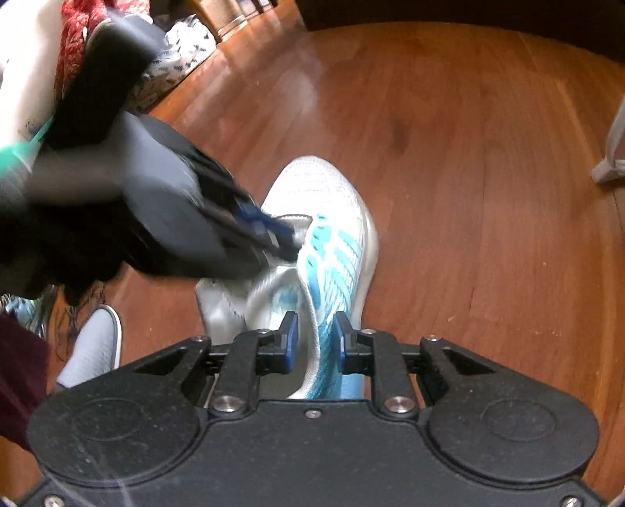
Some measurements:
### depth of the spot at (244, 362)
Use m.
about 0.074 m

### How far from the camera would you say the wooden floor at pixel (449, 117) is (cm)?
about 32.4 cm

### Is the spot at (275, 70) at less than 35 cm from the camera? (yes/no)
no

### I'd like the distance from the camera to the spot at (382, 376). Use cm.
about 6.8 cm

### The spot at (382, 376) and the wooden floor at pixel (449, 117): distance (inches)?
about 14.5 in

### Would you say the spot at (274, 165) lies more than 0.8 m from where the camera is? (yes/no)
no

